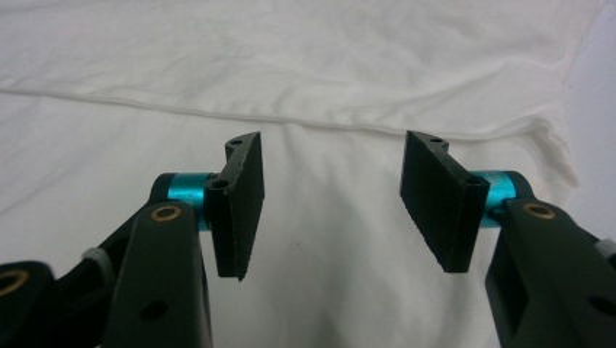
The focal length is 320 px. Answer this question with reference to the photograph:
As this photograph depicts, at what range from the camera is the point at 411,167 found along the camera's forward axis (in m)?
0.101

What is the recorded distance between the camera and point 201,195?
0.080 meters

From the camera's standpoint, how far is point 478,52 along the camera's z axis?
0.638 ft

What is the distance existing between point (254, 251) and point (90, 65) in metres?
0.150

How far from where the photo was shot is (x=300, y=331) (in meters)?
0.112

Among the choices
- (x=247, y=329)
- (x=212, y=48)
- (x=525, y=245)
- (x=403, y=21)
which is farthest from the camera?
(x=403, y=21)

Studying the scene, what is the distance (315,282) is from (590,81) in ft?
0.705

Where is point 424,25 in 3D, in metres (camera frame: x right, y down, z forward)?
(0.079, -0.099, 0.210)

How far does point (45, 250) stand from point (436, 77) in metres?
0.204

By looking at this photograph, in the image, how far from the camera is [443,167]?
0.273 feet

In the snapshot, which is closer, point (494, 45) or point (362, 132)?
point (362, 132)

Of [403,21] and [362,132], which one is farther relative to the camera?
[403,21]

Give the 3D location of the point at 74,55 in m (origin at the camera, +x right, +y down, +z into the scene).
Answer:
(-0.137, -0.069, 0.184)

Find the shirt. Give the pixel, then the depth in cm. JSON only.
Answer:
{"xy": [327, 65], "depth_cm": 18.7}

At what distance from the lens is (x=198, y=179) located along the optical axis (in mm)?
83

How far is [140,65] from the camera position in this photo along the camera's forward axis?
0.599 feet

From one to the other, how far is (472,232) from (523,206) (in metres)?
0.013

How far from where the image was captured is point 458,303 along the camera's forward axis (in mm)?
119
